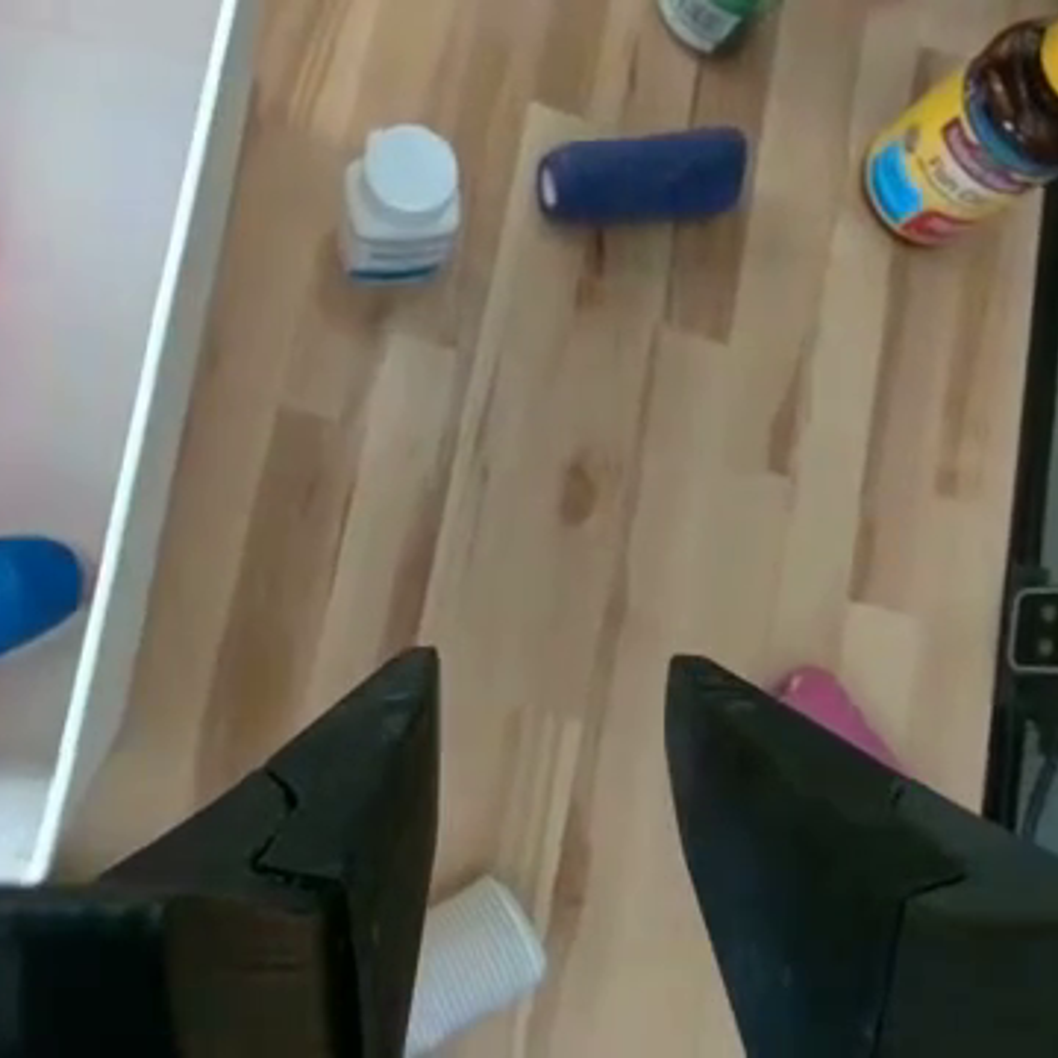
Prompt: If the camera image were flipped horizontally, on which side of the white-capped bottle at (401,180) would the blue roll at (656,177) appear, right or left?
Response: Left.

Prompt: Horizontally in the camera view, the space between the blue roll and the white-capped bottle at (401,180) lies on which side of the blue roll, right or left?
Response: Left.

